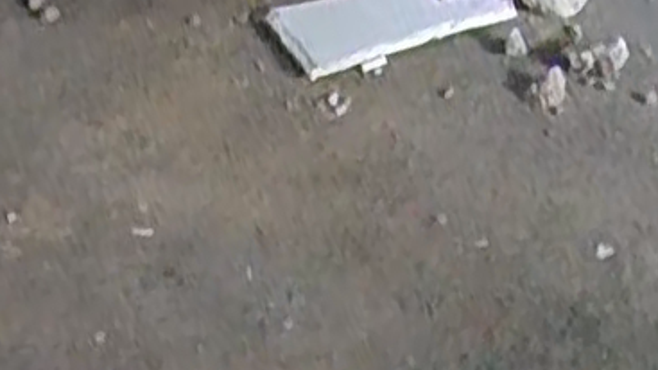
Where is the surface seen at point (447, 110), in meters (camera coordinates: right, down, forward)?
(0.102, -0.064, 0.924)

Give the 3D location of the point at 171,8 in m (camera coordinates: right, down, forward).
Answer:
(-0.150, -0.168, 1.040)

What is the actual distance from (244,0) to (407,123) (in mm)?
212

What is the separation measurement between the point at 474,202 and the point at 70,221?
0.990 ft

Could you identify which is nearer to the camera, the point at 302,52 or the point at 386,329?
the point at 386,329

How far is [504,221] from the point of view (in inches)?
31.97

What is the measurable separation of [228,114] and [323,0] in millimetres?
193

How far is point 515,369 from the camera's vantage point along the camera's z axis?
715mm

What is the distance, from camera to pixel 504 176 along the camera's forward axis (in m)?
0.849

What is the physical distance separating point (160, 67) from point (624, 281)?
42.7cm

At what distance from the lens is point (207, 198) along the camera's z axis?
827 mm

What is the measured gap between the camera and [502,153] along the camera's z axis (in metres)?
0.875

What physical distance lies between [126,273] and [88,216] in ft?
0.182

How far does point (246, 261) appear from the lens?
78.0 cm

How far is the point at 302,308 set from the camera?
751 millimetres

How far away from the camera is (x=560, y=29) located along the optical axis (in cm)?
99.8

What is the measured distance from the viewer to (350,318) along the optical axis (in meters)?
0.740

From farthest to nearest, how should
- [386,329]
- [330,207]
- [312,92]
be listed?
[312,92] → [330,207] → [386,329]

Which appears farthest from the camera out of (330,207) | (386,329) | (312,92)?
(312,92)

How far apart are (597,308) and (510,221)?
100 millimetres

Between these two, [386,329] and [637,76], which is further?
[637,76]

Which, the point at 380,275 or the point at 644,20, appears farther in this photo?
the point at 644,20

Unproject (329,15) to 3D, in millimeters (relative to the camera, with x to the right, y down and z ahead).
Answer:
(0, -158, 1012)
